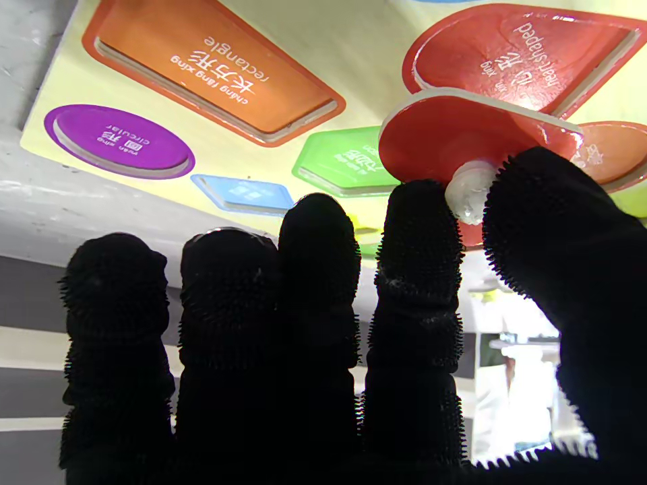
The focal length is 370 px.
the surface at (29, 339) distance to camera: 354 mm
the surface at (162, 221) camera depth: 225 mm
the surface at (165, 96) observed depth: 103 mm
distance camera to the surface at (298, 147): 128 mm
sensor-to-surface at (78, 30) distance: 84 mm
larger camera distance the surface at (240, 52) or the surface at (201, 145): the surface at (201, 145)
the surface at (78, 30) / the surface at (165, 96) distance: 24 mm
